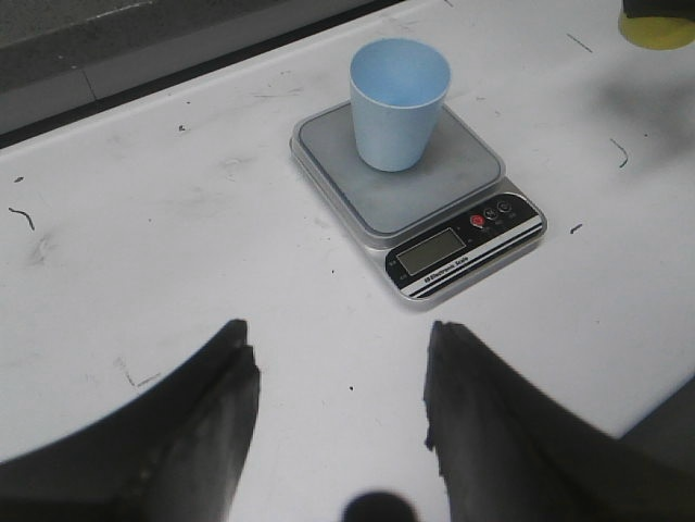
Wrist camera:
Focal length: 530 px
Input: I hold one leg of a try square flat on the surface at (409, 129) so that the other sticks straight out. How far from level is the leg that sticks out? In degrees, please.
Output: 11°
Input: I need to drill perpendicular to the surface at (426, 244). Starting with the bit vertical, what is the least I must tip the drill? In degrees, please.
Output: 5°
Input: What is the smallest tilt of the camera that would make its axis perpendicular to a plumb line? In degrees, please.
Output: 58°
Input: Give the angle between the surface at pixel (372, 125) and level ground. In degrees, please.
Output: 80°
